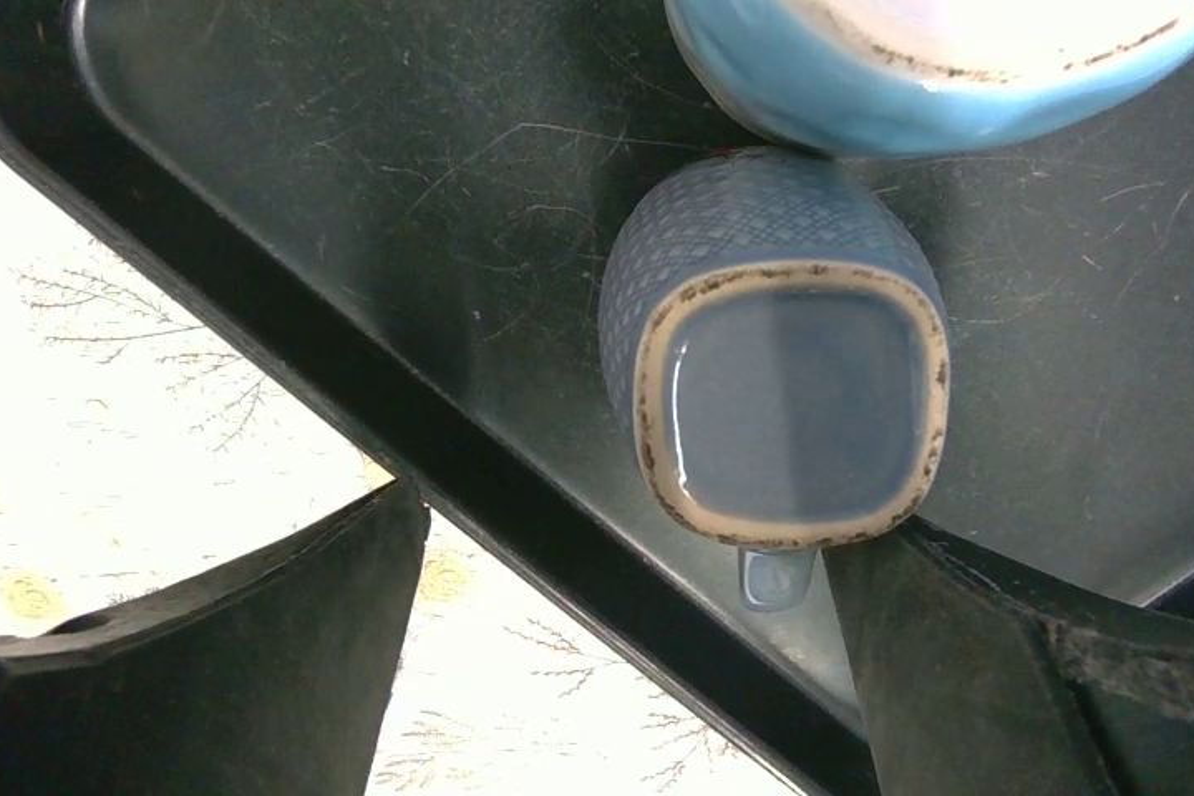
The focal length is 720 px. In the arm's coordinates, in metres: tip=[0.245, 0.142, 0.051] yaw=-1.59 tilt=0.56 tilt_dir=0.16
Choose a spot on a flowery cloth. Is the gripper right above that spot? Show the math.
Flowery cloth: at (111, 438)
Spot straight below the gripper: (642, 417)
Error right in the image ≈ -0.162 m
Error up in the image ≈ -0.011 m
Image right, in the arm's axes = (cos(yaw), sin(yaw)) = (cos(-1.59), sin(-1.59)) = (-0.019, -1.000)
Image up, in the arm's axes = (-sin(yaw), cos(yaw)) = (1.000, -0.019)
Move = error right × image right + error up × image up = -0.162 × (-0.019, -1.000) + (-0.011) × (1.000, -0.019) = (-0.008, 0.162) m
Goal = tip + move = (0.245, 0.142) + (-0.008, 0.162) = (0.237, 0.304) m
Length of the move = √((-0.008)² + 0.162²) = 0.162 m
Lined up (within 0.02 m)? 0.162 ≥ 0.02, so no
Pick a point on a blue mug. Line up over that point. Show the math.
Blue mug: at (843, 75)
Spot straight below the gripper: (642, 417)
Error right in the image ≈ 0.033 m
Error up in the image ≈ 0.075 m
Image right, in the arm's axes = (cos(yaw), sin(yaw)) = (cos(-1.59), sin(-1.59)) = (-0.019, -1.000)
Image up, in the arm's axes = (-sin(yaw), cos(yaw)) = (1.000, -0.019)
Move = error right × image right + error up × image up = 0.033 × (-0.019, -1.000) + 0.075 × (1.000, -0.019) = (0.074, -0.034) m
Goal = tip + move = (0.245, 0.142) + (0.074, -0.034) = (0.319, 0.108) m
Length of the move = √(0.074² + (-0.034)²) = 0.081 m
Lined up before moving (within 0.02 m)? 0.081 ≥ 0.02, so no
